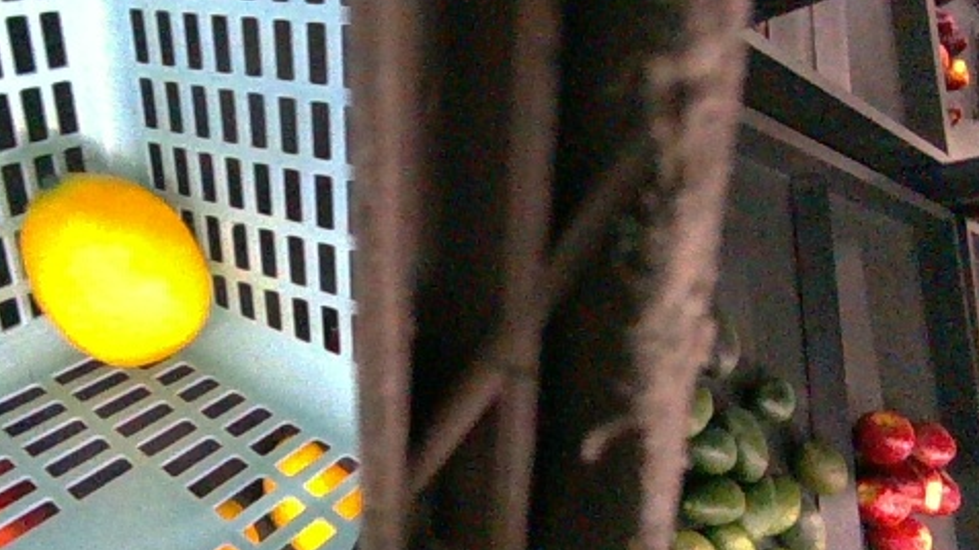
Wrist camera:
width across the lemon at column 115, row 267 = 2.3 in
